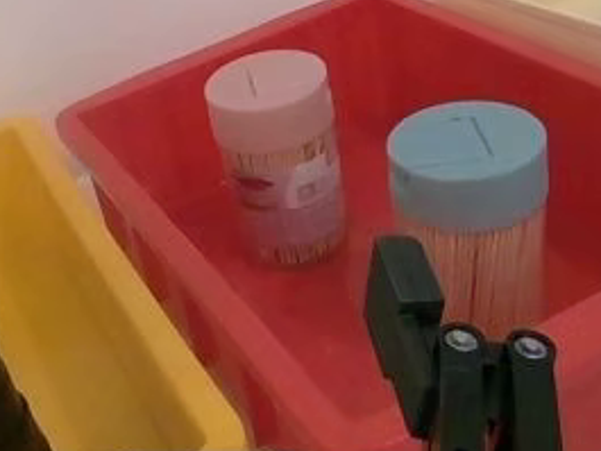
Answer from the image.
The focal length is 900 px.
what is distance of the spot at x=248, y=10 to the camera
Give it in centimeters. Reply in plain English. Estimated at 52.6 cm.
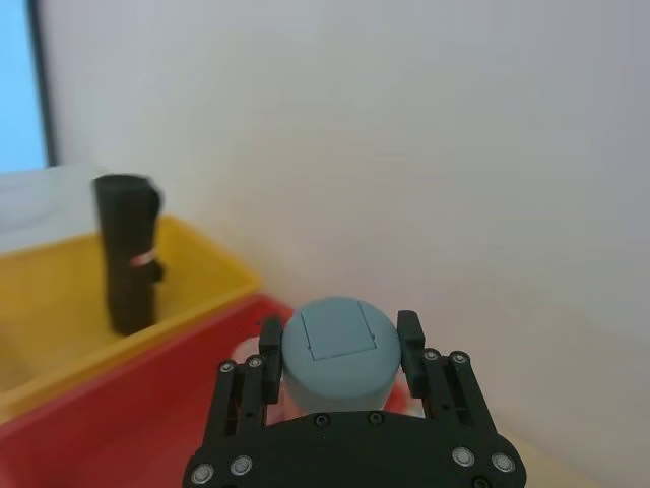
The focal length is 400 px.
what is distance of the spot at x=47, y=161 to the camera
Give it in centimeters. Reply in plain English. Estimated at 75.5 cm.
